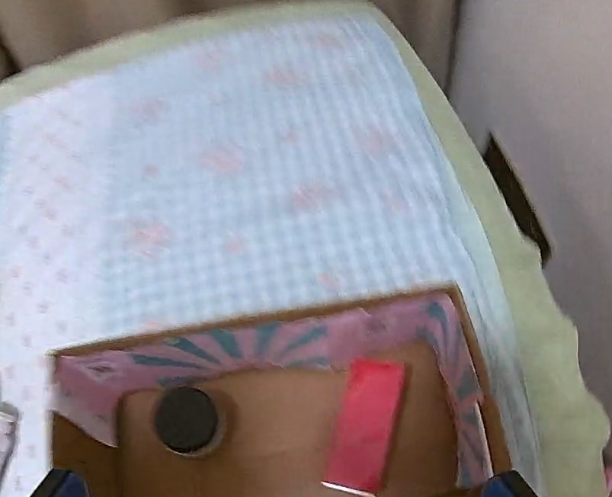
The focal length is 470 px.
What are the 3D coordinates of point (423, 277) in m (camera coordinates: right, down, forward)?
(0.111, 0.025, 0.432)

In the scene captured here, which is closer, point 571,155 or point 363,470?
point 363,470

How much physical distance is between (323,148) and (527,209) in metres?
0.381

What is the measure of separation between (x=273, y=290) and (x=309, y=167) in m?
0.147

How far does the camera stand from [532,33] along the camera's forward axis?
0.618 m

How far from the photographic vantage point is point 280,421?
0.368 meters

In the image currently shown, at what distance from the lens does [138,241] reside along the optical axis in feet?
1.549

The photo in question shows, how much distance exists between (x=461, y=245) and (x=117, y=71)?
0.527 meters

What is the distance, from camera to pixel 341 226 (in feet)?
1.520

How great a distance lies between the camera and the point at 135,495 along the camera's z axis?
0.337m

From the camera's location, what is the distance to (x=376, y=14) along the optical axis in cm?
66.0

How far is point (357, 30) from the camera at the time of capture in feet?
2.049

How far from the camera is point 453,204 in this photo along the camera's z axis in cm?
46.7

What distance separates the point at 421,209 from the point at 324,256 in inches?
4.44

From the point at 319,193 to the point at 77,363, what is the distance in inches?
11.31

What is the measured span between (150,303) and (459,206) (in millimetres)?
326

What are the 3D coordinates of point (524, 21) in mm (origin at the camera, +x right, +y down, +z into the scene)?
(346, -378, 630)

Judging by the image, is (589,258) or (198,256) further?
(589,258)

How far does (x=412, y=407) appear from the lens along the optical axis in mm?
367

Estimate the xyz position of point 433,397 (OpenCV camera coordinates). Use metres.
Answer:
(0.109, 0.122, 0.370)

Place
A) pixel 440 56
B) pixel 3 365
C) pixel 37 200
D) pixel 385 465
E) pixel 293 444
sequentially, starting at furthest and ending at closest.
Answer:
pixel 440 56
pixel 37 200
pixel 3 365
pixel 293 444
pixel 385 465

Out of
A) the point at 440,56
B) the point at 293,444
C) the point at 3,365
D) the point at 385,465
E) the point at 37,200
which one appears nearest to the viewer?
the point at 385,465

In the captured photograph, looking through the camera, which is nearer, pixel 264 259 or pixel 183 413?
pixel 183 413
